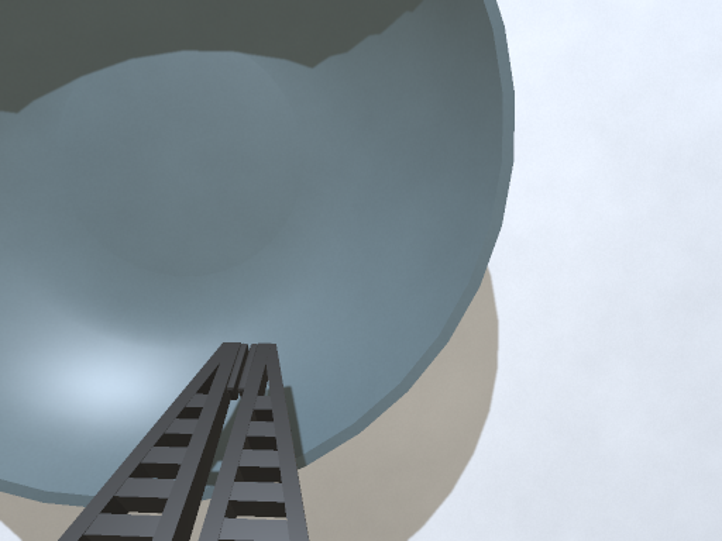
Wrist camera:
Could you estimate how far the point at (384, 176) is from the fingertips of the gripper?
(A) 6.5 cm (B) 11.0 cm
A
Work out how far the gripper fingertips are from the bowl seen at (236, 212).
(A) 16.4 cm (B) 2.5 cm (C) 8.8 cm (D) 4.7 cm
D
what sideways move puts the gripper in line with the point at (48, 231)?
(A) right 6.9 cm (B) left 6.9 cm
B
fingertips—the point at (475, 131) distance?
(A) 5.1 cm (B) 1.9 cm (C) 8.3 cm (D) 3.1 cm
C
